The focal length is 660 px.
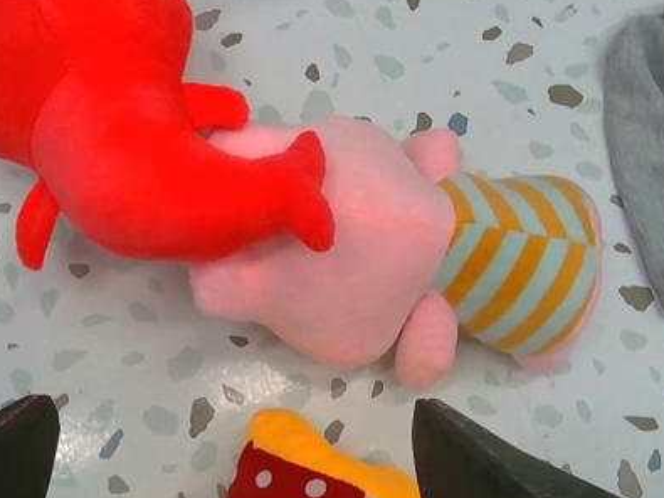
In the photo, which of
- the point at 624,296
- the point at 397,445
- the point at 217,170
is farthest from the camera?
the point at 624,296

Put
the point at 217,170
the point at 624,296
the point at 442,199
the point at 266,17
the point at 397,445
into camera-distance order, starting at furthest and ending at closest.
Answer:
the point at 266,17, the point at 624,296, the point at 397,445, the point at 442,199, the point at 217,170

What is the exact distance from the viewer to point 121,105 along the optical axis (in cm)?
26.5

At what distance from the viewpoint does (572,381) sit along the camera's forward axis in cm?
35.7

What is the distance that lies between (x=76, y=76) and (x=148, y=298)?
4.68 inches

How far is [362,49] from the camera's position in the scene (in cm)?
40.7

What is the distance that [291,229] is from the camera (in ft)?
0.807

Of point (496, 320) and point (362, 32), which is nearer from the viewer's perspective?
point (496, 320)

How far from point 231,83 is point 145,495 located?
233mm

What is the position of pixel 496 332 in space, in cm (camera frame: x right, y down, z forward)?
(7.5, 3.9, 30.8)

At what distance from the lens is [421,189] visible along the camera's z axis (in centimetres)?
29.4

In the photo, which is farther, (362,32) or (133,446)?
(362,32)

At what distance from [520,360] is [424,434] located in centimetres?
20.8

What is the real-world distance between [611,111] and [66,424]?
1.167 feet

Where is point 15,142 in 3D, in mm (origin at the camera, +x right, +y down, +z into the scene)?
(-145, -49, 292)

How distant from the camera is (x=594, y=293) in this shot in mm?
301

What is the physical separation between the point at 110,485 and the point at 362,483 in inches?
5.14

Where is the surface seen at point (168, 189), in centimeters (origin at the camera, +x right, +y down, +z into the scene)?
(-6.3, -2.3, 24.9)

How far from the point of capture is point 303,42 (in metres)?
0.403

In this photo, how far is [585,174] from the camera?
0.401m

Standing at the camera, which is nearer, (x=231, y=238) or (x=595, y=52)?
(x=231, y=238)

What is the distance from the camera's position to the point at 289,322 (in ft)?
0.933

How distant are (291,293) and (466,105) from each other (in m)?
0.190
